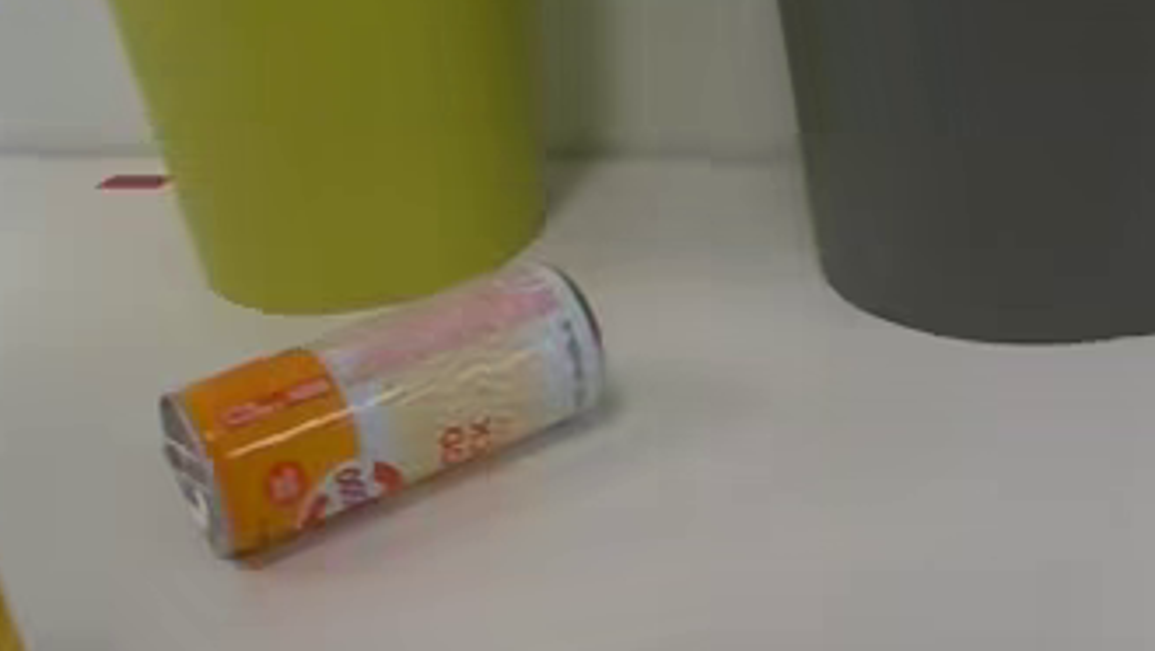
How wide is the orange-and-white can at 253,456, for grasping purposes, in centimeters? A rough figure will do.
Something like 5 cm.

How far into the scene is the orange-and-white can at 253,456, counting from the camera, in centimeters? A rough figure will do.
The depth is 39 cm.

